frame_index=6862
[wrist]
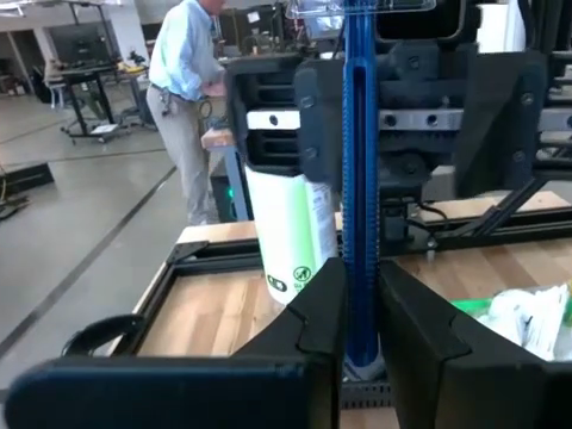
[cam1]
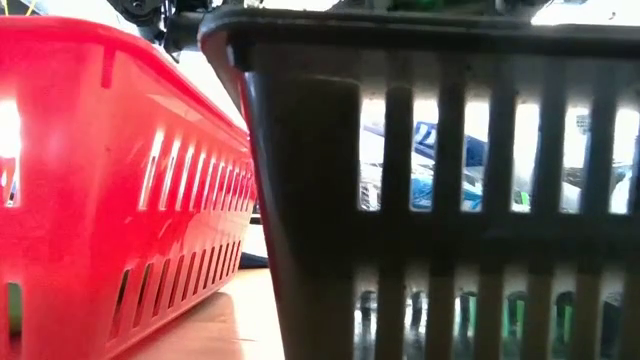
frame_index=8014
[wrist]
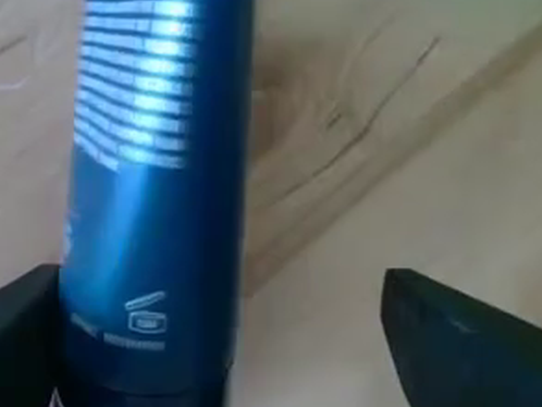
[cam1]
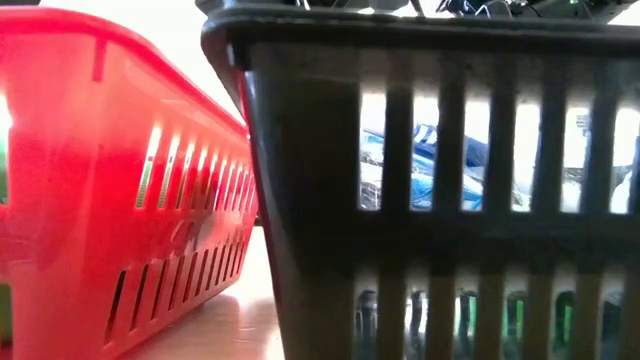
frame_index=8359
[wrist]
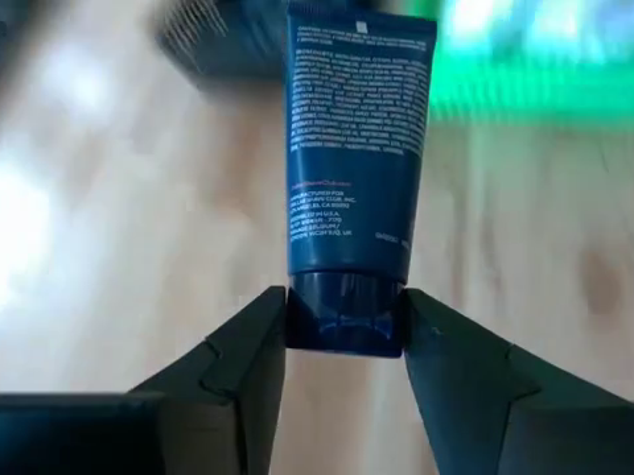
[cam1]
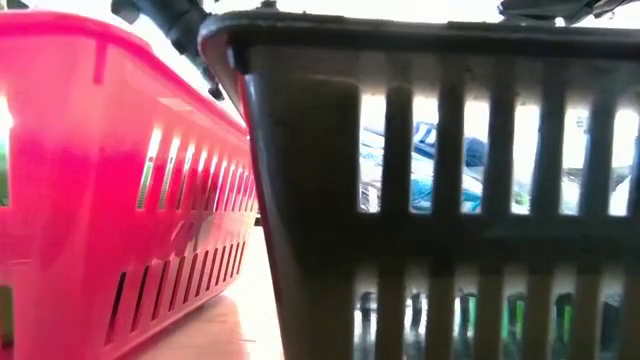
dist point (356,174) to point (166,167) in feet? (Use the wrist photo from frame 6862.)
around 15.2 ft
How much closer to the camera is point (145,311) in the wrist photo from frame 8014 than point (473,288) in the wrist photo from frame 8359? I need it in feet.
0.4 ft
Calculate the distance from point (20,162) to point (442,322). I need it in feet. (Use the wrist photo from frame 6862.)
around 18.5 ft
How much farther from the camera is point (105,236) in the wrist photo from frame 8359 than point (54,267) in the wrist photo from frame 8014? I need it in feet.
0.6 ft
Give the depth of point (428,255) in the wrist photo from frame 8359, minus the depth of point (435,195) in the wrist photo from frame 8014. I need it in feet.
0.3 ft
